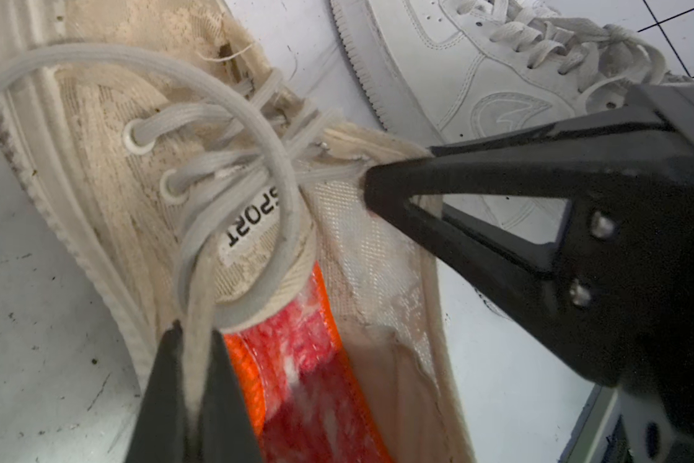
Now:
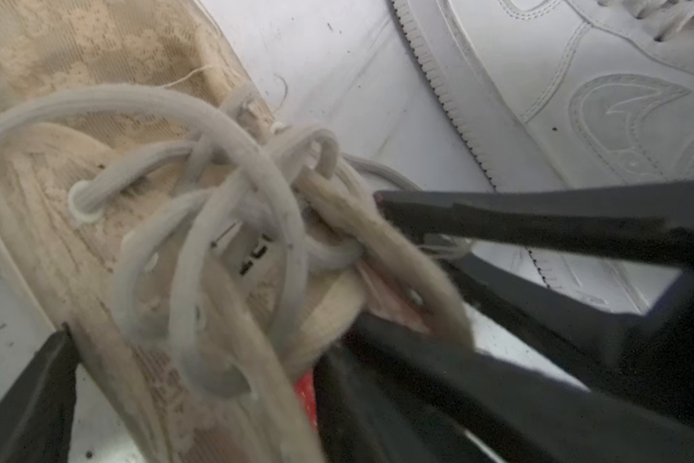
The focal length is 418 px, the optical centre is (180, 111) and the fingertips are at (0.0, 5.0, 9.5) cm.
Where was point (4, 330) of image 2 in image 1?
[30, 258]
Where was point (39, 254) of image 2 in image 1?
[88, 171]
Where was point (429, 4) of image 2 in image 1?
[367, 35]
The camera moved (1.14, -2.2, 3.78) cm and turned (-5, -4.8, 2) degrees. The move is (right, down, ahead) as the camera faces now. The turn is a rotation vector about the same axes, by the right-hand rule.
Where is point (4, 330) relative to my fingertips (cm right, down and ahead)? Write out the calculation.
In image 1: (30, 258)
Lens distortion: small
With the camera's turn undone = (30, 258) rotated by (5, 4.8, -2) degrees = (76, 219)
Shift in y = 219 - 330 = -111 px
Pixels from centre = 219 - 111 = 108 px
Depth = (focal length × move down - pixels from centre × move ahead) / shift = (418 × (-2.2) - 108 × 3.78) / (-111) = (-919.6 - 408.24) / (-111) = -1327.84 / (-111) = 12.0 cm
Right of the camera ≈ -5.1 cm
Down from the camera ≈ 5.9 cm
From the fingertips = (right, down, depth) - fingertips = (-5.1, 5.9, 12.0) - (0.0, 5.0, 9.5) = (-5.1, 0.9, 2.5) cm
Between the fingers? no
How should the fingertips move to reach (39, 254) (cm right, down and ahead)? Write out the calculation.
In image 1: (88, 171)
Lens distortion: small
With the camera's turn undone = (88, 171) rotated by (5, 4.8, -2) degrees = (126, 136)
Shift in y = 136 - 254 = -118 px
Pixels from centre = 136 - 111 = 25 px
Depth = (focal length × move down - pixels from centre × move ahead) / shift = (418 × (-2.2) - 25 × 3.78) / (-118) = (-919.6 - 94.5) / (-118) = -1014.1 / (-118) = 8.6 cm
Right of the camera ≈ -2.9 cm
Down from the camera ≈ 2.7 cm
From the fingertips = (right, down, depth) - fingertips = (-2.9, 2.7, 8.6) - (0.0, 5.0, 9.5) = (-2.9, -2.3, -0.9) cm
Between the fingers? no
